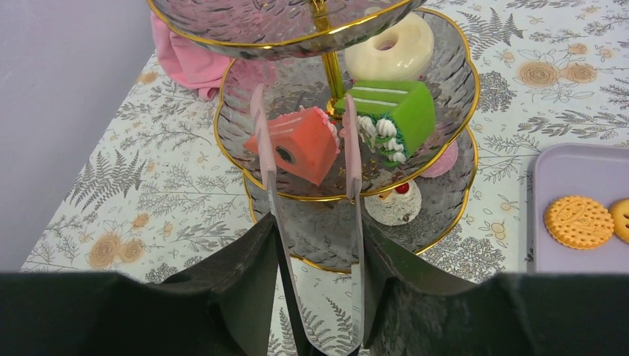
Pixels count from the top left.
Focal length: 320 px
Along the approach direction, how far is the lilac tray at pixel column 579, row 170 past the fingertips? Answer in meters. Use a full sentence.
The approach depth from the fingertips to the lilac tray at pixel column 579, row 170 is about 0.121 m.

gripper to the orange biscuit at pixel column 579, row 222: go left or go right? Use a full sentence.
The orange biscuit at pixel column 579, row 222 lies to the gripper's right.

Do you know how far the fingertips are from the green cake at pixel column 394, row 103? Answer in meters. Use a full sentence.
The straight-line distance between the gripper tips and the green cake at pixel column 394, row 103 is 0.094 m.

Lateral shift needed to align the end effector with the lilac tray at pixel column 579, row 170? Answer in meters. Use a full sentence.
I need to move sideways to line up with the lilac tray at pixel column 579, row 170, and the move is 0.251 m right.

